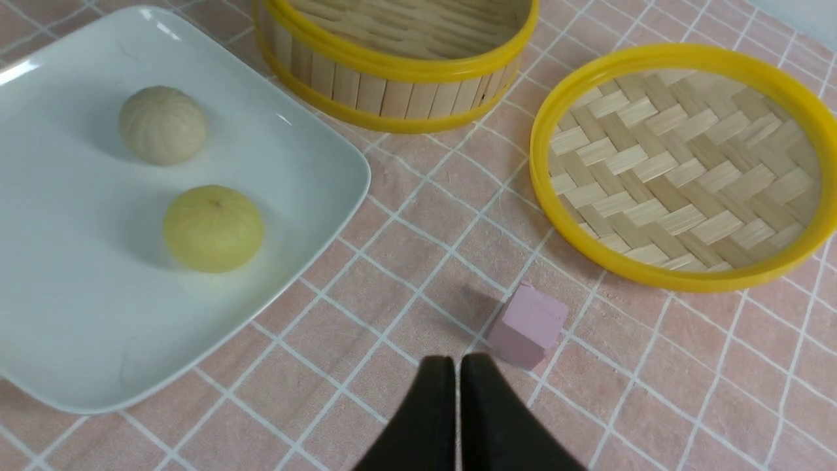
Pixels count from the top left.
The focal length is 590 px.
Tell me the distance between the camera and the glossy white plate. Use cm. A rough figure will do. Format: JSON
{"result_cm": 34}
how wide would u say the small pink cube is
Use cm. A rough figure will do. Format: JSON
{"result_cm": 4}
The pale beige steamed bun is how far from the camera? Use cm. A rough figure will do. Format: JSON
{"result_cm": 37}
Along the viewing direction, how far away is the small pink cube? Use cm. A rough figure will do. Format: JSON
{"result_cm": 35}
